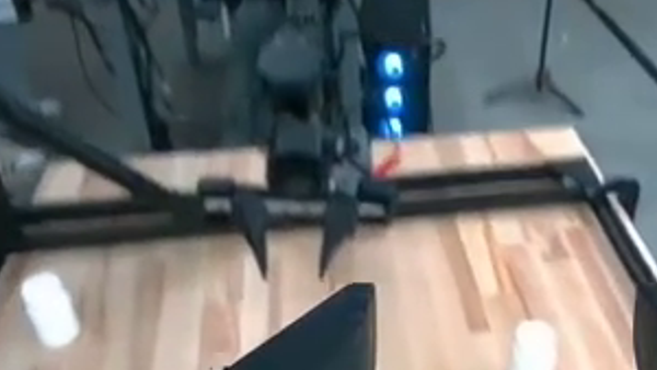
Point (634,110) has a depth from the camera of 2.7 metres.
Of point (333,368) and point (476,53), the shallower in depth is point (333,368).
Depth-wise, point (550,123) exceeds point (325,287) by 1.8 metres.
